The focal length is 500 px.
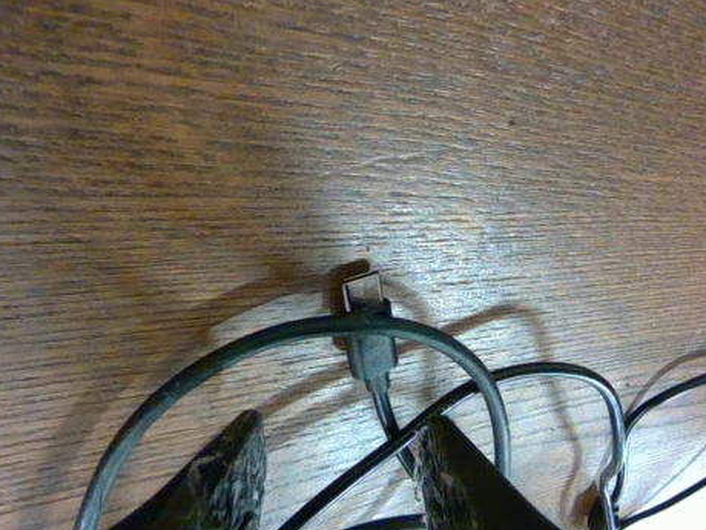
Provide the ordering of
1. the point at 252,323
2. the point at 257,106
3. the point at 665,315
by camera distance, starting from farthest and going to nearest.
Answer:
the point at 665,315 → the point at 252,323 → the point at 257,106

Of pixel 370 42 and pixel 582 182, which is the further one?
pixel 582 182

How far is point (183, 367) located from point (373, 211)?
48 mm

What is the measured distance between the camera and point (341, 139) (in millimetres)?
86

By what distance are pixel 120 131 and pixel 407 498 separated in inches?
5.27

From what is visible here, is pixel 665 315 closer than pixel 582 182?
No

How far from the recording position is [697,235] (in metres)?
0.145

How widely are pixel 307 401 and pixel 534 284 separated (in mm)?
64

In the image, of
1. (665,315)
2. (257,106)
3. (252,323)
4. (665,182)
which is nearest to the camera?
(257,106)

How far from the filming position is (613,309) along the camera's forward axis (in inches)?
5.80

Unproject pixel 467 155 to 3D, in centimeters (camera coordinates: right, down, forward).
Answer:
(2.3, -2.1, 9.8)

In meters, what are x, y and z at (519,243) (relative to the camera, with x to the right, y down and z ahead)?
(0.039, -0.005, 0.117)

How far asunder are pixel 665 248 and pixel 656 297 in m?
0.019

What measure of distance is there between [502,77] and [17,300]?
0.091 metres

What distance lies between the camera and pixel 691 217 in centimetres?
13.9

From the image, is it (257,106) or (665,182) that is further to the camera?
(665,182)

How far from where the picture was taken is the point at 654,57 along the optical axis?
104 millimetres

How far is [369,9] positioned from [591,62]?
50 millimetres

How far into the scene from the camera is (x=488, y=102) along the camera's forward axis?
0.307 ft

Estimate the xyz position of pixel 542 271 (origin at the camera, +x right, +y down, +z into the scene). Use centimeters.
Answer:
(4.8, 0.2, 12.5)

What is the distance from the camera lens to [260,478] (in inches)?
3.44

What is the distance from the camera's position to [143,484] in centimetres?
10.8

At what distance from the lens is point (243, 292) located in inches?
3.68
